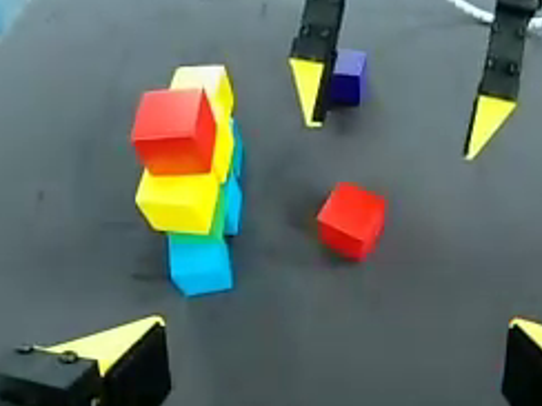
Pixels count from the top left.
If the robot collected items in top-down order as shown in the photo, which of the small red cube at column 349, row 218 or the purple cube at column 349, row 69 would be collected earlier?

the purple cube

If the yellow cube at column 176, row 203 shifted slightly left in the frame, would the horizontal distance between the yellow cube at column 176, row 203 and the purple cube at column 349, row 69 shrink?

no

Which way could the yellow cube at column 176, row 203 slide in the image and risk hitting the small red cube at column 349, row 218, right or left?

right

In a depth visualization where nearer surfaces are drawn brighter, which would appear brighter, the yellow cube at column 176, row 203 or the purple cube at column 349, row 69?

the yellow cube

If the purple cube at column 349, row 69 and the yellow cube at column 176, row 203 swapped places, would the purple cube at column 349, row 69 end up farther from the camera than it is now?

no

